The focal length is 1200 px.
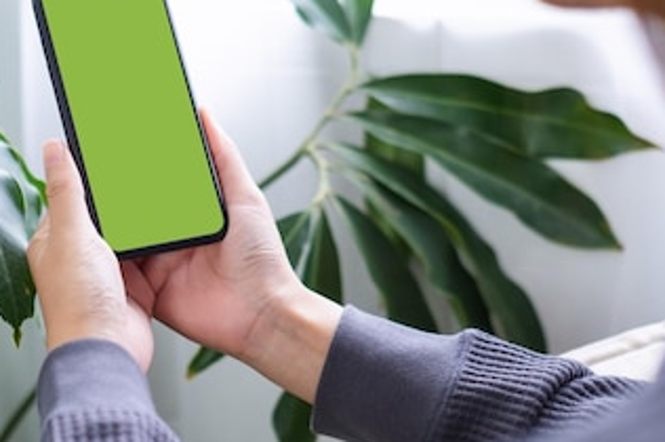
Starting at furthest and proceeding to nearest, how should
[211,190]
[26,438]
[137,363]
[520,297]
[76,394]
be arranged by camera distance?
[26,438] > [520,297] > [211,190] > [137,363] > [76,394]

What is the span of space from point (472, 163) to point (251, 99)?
11.7 inches

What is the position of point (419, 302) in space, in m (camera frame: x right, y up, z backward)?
(0.08, -0.07, -1.10)

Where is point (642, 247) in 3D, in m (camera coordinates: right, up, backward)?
(0.30, -0.03, -1.17)

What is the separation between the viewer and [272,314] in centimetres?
78

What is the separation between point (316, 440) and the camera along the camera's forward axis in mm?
1234

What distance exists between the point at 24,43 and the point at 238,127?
242mm

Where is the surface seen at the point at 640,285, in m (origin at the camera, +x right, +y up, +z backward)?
(0.30, -0.06, -1.18)

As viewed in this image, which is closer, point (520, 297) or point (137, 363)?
point (137, 363)

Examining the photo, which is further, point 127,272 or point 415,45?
point 415,45

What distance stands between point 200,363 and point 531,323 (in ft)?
0.99

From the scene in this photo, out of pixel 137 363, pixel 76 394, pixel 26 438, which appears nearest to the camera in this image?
pixel 76 394

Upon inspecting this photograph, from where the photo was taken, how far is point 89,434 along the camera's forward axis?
0.51 m

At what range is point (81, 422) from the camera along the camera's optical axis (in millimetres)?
520

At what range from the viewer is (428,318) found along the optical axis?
3.60ft

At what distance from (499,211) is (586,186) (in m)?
0.09

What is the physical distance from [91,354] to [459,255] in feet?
2.12

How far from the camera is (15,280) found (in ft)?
2.20

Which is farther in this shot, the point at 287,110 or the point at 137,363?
the point at 287,110

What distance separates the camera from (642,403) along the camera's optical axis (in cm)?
34

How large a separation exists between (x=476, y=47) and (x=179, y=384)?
0.50m

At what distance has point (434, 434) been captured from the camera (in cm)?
68

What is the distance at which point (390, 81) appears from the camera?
110 centimetres
